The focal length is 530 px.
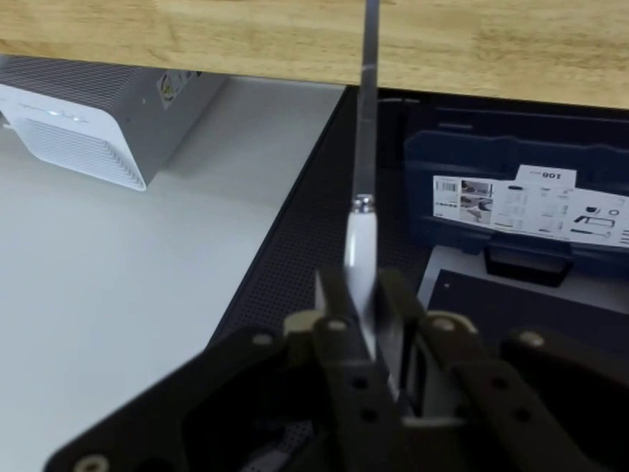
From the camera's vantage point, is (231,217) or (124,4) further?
(231,217)

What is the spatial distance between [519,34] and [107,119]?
0.825 meters

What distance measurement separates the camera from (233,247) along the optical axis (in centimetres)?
110.5

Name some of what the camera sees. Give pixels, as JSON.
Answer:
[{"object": "spoon", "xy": [368, 123]}]

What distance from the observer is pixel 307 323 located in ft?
0.462

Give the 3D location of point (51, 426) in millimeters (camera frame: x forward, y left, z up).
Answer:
(975, 503, -364)

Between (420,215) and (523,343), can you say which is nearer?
(523,343)

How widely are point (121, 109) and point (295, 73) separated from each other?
2.135ft

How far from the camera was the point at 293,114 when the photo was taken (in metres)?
1.273

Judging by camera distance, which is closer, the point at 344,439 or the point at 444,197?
the point at 344,439

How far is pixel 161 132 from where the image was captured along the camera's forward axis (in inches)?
44.82

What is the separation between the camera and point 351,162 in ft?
3.771

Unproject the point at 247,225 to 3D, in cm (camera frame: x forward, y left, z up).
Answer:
(112.8, 14.5, 2.2)

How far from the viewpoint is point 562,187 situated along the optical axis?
0.737m

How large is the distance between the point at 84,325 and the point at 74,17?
746 millimetres

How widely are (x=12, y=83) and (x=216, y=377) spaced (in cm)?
116.2

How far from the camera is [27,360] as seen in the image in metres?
1.057

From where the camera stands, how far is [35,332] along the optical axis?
3.574 feet
